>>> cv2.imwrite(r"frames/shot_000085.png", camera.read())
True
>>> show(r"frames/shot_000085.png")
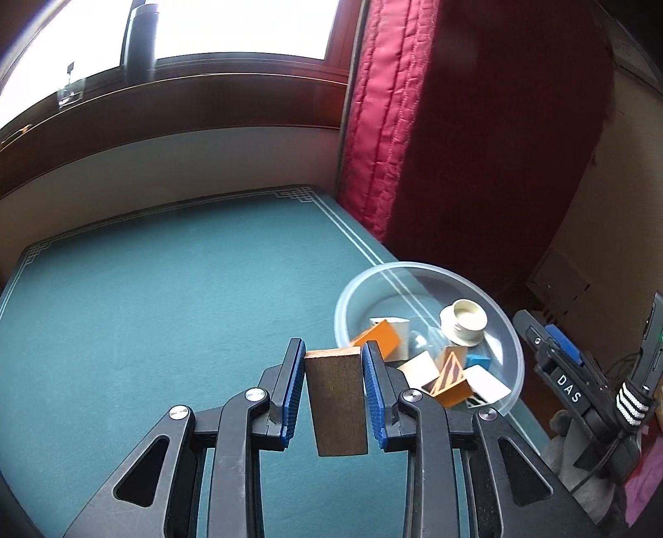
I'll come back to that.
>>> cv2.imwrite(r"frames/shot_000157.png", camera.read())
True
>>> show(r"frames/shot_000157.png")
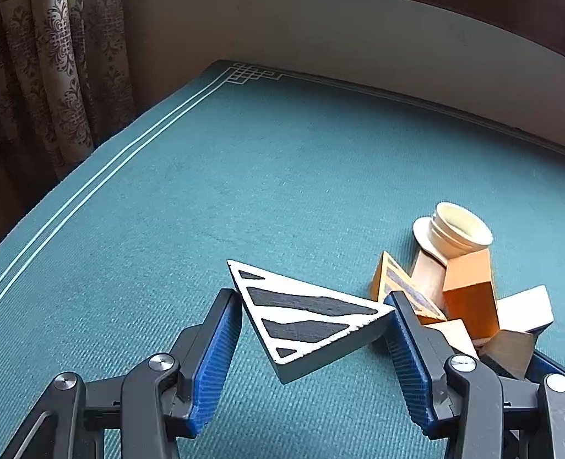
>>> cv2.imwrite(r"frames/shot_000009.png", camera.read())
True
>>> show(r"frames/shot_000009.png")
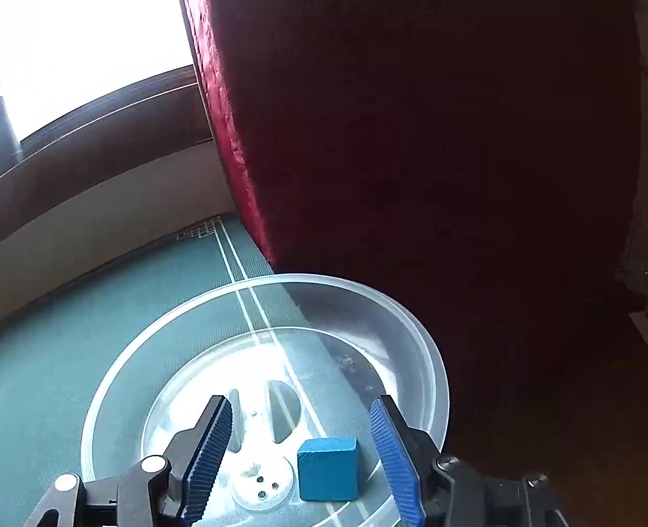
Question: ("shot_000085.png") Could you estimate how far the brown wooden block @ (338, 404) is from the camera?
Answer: Maybe 4.3 in.

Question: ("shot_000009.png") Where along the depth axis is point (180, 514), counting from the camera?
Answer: 2.0 in.

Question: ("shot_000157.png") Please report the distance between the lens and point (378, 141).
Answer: Somewhere near 13.9 in.

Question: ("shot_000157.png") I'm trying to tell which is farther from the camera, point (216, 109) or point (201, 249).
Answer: Point (216, 109), it's more distant.

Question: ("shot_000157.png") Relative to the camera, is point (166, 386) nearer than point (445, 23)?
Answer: Yes.

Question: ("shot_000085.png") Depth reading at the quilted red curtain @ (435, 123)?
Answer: Its depth is about 11.5 in.

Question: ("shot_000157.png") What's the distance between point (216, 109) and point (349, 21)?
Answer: They're about 9.2 in apart.

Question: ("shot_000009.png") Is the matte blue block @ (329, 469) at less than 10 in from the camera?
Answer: Yes.

